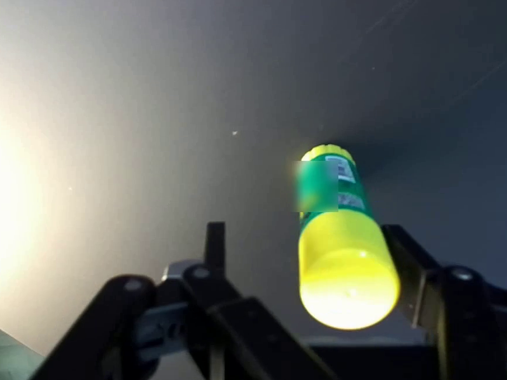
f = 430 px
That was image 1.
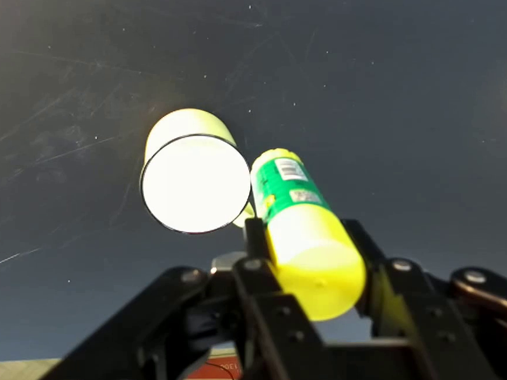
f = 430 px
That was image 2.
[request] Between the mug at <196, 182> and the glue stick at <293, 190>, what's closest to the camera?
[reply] The glue stick.
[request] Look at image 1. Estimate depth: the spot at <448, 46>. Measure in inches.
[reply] 8.8 inches.
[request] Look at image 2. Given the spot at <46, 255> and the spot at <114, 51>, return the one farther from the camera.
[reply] The spot at <46, 255>.
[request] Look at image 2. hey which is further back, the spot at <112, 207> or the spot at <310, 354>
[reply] The spot at <112, 207>.
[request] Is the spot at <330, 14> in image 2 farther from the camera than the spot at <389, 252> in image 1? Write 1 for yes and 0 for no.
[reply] 1
